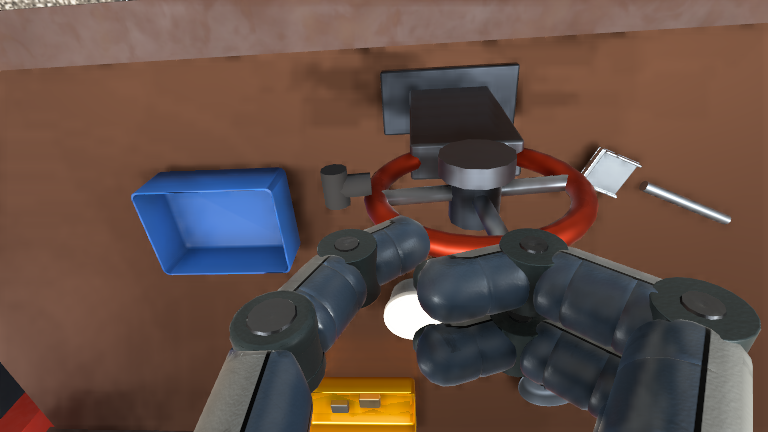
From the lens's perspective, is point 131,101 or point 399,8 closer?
point 399,8

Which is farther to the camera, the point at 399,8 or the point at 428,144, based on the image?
the point at 399,8

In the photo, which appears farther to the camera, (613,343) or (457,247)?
(457,247)

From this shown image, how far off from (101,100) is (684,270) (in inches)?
32.49

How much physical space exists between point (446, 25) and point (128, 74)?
14.85 inches

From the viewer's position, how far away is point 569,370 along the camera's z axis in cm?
8.2

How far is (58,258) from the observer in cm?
64.1

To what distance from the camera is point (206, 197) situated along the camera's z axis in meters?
0.564

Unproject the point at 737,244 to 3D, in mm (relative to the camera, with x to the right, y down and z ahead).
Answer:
(492, 40, 562)

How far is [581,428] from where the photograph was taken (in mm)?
803

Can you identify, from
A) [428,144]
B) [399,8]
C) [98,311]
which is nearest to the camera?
[428,144]

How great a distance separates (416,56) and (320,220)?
0.257 m

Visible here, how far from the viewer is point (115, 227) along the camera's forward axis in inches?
23.75

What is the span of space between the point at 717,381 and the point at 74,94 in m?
0.641

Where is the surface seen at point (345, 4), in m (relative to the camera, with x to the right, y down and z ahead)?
(-0.039, -0.217, 0.414)

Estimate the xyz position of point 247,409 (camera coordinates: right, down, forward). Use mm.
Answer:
(-21, 30, 63)

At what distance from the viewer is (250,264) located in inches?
22.26

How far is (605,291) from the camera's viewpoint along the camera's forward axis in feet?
0.234

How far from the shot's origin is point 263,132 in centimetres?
51.2

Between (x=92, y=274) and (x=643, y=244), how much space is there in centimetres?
84.6

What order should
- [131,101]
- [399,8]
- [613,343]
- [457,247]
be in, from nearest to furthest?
[613,343] < [457,247] < [399,8] < [131,101]

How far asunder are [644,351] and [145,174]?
0.619 m

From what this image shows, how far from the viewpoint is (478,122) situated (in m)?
0.356
